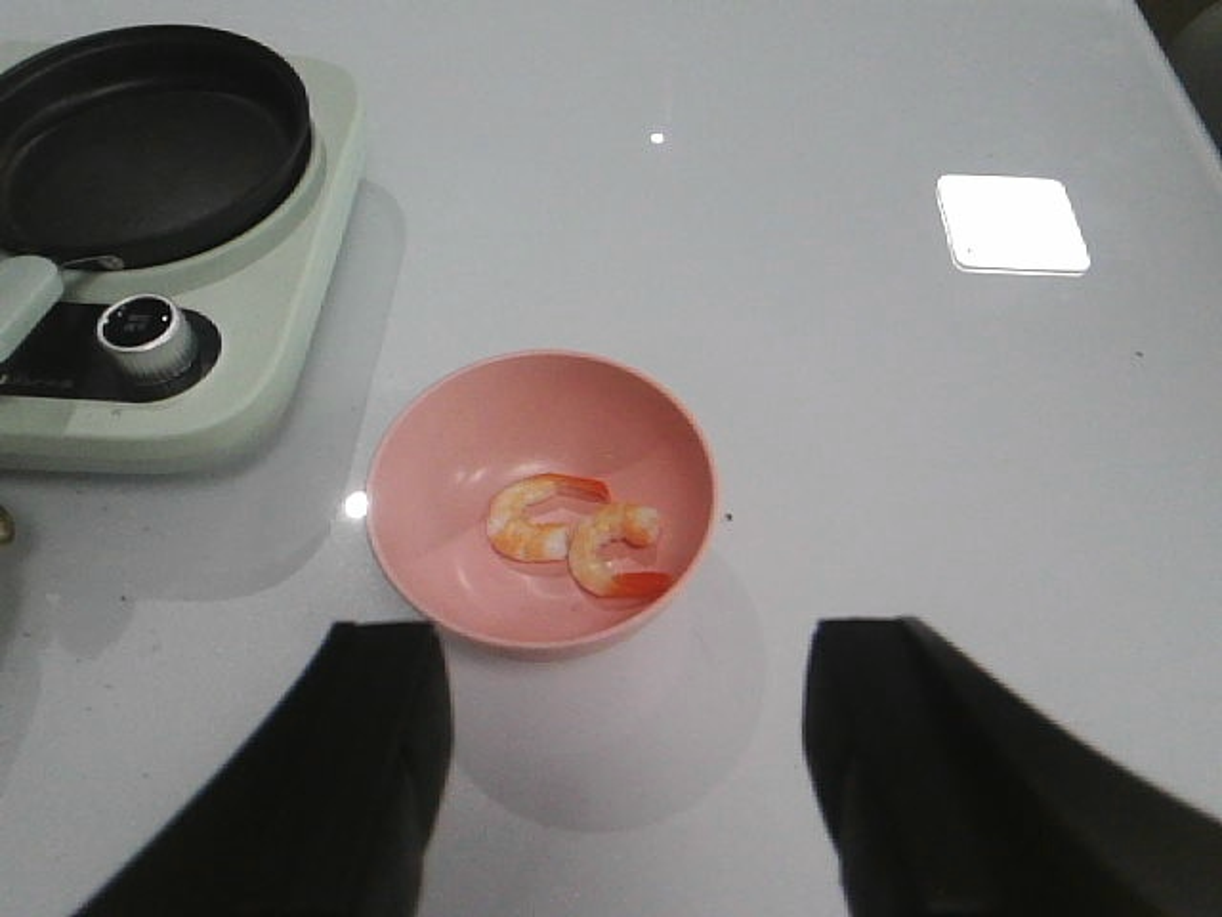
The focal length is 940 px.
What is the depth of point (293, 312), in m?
0.41
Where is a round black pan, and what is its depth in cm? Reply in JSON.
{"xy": [155, 138], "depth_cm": 47.9}
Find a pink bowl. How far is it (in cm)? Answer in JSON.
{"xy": [531, 411], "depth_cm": 40.6}
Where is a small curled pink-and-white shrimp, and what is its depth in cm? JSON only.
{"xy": [524, 539], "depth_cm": 39.8}
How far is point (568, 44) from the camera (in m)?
0.63
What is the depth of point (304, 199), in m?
0.45
